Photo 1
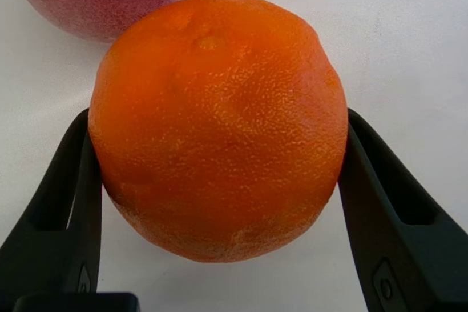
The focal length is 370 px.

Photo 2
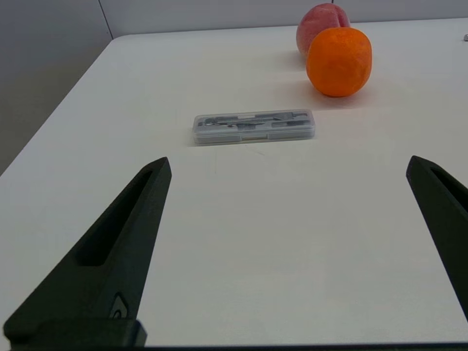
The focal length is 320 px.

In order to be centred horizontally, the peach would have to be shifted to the left.
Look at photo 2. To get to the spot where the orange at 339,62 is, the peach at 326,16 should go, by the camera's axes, 0.3 cm to the right, 8.4 cm down and 6.2 cm back.
